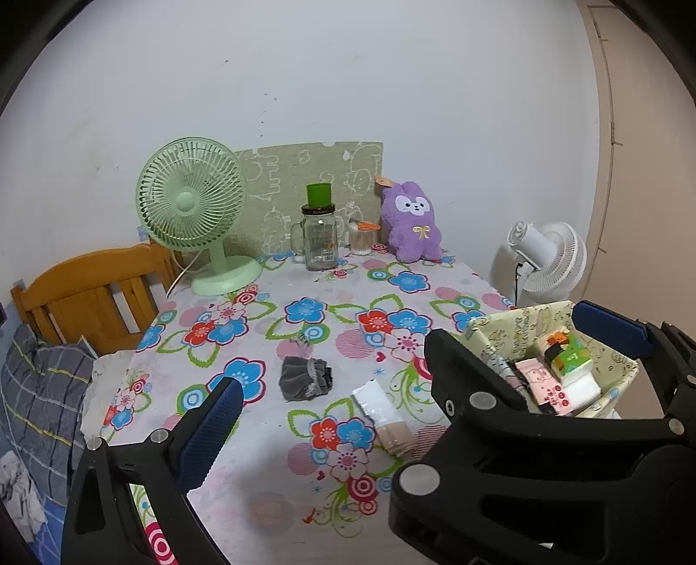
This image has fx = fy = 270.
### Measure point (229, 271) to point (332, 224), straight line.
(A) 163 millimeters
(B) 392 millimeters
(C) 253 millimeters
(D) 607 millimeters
(C)

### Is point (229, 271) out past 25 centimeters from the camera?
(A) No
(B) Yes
(B)

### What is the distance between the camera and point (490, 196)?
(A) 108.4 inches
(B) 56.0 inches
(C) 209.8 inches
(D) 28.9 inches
(D)

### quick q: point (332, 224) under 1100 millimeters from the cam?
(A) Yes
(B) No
(A)

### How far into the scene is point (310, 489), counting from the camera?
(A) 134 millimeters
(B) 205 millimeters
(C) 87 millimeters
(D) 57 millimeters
(B)

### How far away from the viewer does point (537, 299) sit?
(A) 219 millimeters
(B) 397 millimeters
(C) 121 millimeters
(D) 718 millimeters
(D)

